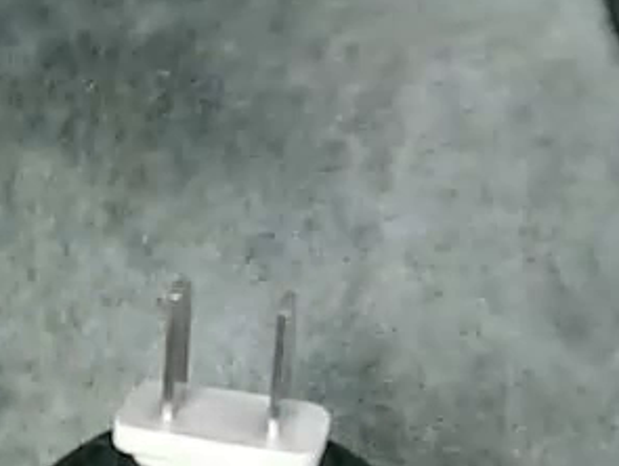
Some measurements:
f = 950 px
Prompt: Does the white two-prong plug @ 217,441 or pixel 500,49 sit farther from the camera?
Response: Pixel 500,49

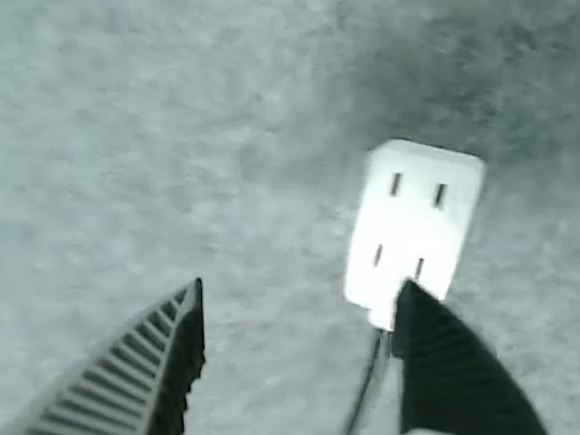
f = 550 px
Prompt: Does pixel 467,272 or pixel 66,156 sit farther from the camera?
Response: Pixel 66,156

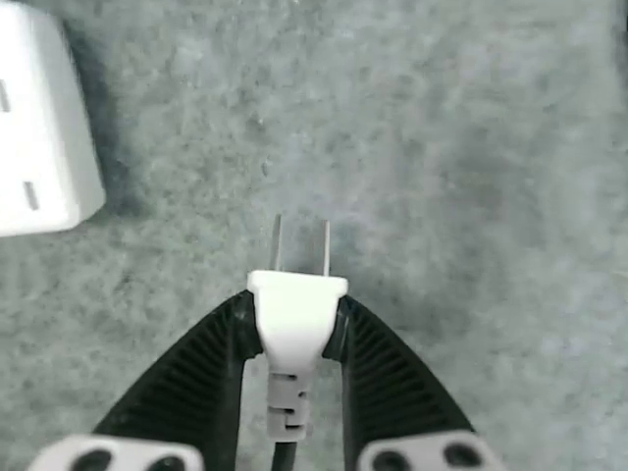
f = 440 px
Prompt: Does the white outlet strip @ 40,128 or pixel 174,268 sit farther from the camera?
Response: Pixel 174,268

